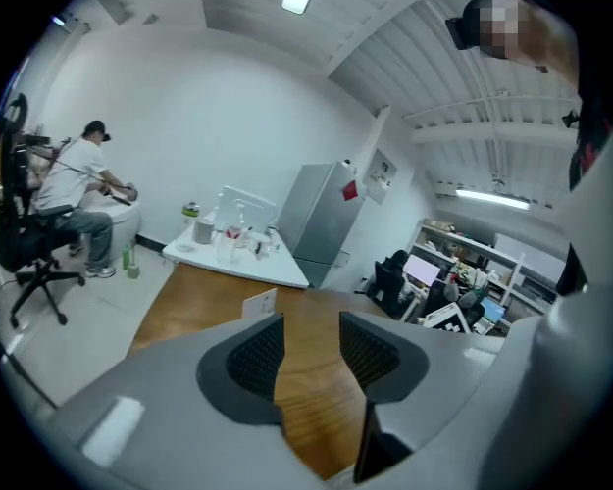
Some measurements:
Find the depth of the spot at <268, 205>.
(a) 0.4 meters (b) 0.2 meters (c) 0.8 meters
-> (c)
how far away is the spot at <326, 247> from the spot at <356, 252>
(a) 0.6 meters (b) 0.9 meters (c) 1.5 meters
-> (b)
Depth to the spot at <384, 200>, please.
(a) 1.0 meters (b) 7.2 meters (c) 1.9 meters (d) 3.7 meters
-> (c)
